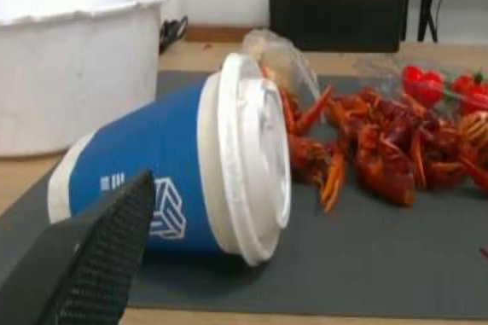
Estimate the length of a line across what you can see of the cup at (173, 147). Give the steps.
Real size: about 12.2 cm
Edges: (89, 133), (289, 167)
Size in pixels = sqrt((289 - 89)^2 + (167 - 133)^2) = 203 px
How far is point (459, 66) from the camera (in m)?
0.653
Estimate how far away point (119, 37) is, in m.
0.353
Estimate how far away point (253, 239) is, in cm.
20.3
